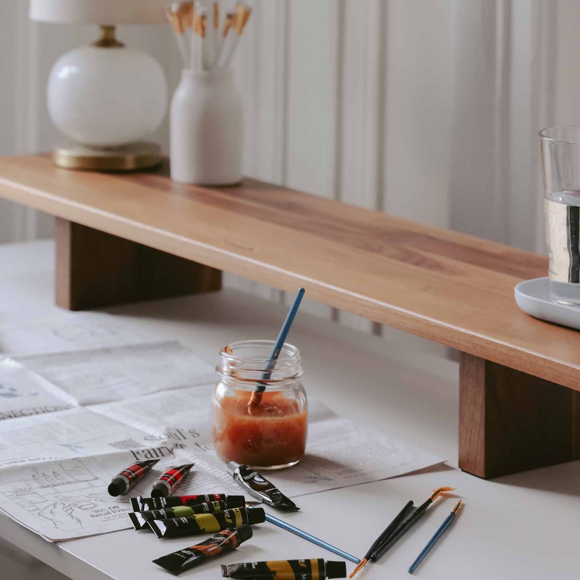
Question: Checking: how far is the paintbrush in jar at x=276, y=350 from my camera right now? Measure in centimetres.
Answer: approximately 136.7 cm

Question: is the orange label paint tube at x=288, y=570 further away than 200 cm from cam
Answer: no

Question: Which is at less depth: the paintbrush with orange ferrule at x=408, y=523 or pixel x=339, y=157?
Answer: the paintbrush with orange ferrule at x=408, y=523

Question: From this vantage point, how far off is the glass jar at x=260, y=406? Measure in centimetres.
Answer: approximately 135.0 cm

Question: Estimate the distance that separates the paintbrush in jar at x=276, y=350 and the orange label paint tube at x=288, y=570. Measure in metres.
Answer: approximately 0.247 m

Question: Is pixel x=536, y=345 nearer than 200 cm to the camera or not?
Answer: yes

